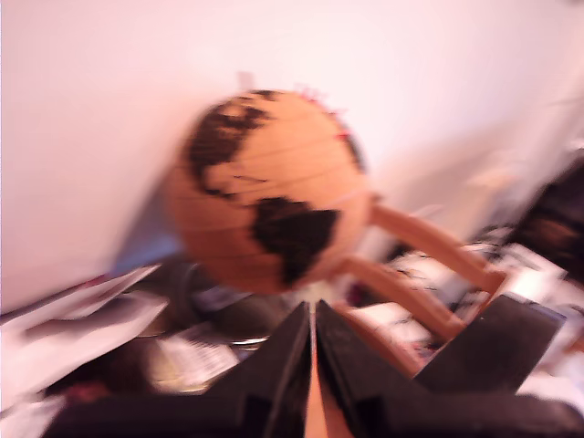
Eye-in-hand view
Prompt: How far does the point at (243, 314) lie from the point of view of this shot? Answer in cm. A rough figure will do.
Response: The camera is 58 centimeters from the point at (243, 314).

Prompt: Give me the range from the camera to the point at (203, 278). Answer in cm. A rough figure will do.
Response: 62 centimeters, roughly.

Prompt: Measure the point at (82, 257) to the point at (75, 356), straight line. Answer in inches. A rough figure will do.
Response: Best guess: 8 inches.

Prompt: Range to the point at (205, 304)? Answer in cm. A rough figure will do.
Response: Somewhere near 58 centimeters.

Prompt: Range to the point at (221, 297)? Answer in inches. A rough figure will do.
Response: It's roughly 24 inches from the lens.

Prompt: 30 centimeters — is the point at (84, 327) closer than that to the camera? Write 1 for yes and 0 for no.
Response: 0

